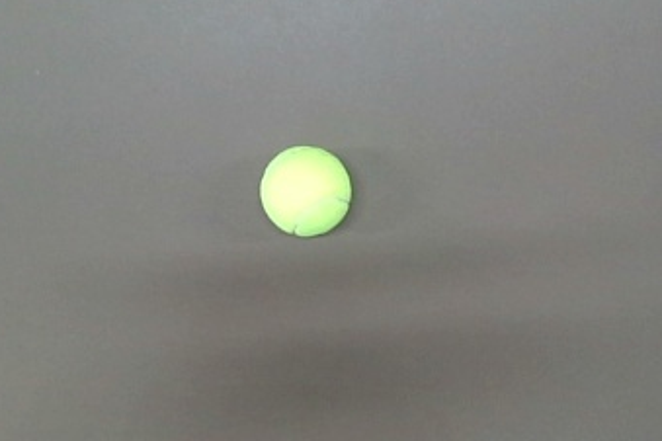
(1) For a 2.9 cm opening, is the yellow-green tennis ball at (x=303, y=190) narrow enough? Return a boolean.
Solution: false
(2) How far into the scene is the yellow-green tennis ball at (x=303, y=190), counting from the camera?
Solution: 21.3 in
